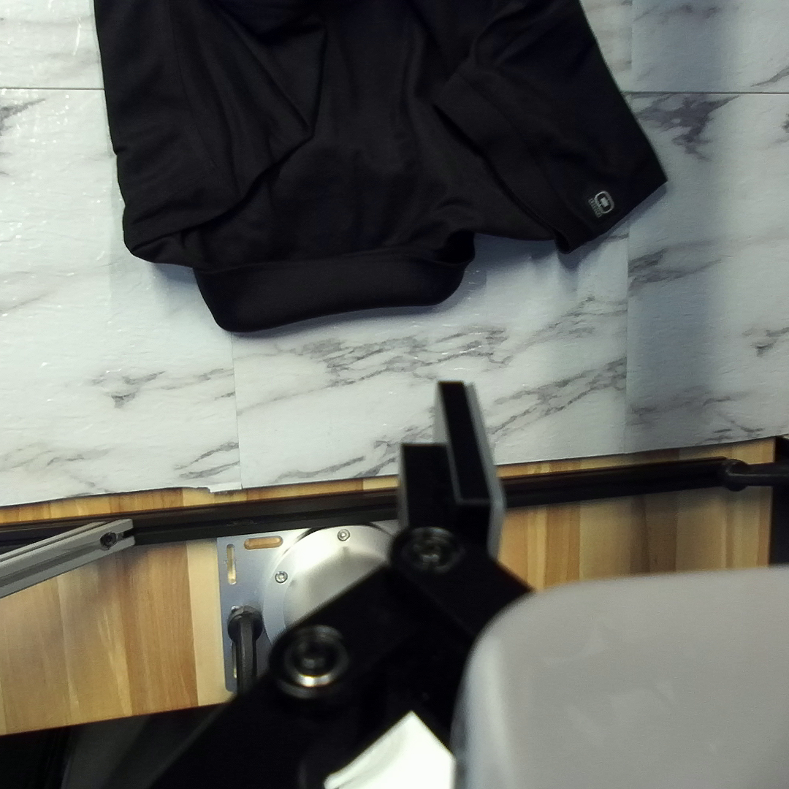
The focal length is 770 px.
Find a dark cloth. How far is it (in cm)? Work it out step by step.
Location: (348, 132)
Opposite edges: (117, 165), (658, 165)
Size in pixels = 658 − 117 = 541 px
True size ≈ 38.3 cm
Distance = focal length × true size ÷ size in pixels = 770 × 38.3 ÷ 541 = 54.5 cm
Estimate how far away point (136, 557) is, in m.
0.556
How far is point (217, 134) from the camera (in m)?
0.503
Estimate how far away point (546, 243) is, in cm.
57.8
